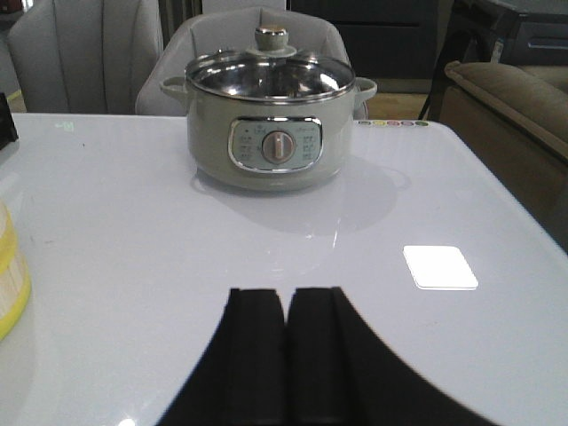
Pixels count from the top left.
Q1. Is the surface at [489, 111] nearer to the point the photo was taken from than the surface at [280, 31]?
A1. Nope

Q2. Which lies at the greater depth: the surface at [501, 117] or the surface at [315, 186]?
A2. The surface at [501, 117]

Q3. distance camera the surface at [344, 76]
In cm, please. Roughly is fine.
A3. Around 61 cm

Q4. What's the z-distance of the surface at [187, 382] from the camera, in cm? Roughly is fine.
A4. Around 8 cm

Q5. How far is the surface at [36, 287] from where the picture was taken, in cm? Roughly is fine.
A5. Around 45 cm

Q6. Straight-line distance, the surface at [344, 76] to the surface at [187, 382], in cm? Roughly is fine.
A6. Around 58 cm

